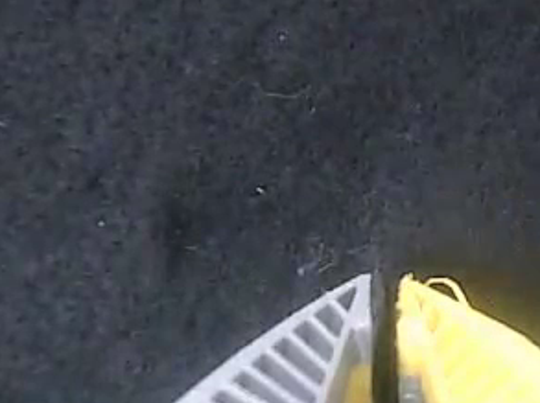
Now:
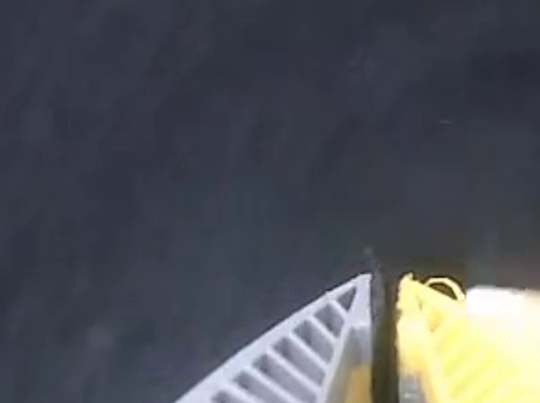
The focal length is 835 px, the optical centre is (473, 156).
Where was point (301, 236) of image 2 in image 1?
[491, 220]
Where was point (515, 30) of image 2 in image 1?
out of view
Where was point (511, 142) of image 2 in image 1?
out of view
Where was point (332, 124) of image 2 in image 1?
out of view
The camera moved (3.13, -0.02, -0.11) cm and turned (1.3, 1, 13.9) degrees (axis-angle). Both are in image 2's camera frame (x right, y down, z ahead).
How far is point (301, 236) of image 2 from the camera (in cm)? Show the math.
Same point in image 1: (491, 220)
Lens distortion: small
Corrected for the turn = (491, 220) rotated by (-1.3, -1, -13.9) degrees = (494, 234)
Disparity in x = 494 - 301 = 193 px
Pixels from centre = 494 - 473 = 21 px
Depth = (focal length · move right - pixels from centre · move ahead) / disparity = (835 · 3.13 - 21 · (-0.11)) / 193 = (2613.55 - (-2.31)) / 193 = 2615.86 / 193 = 13.6 cm
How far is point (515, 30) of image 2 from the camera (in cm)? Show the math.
Same point in image 1: out of view, so can't triangulate
Depth ≈ 14.2 cm
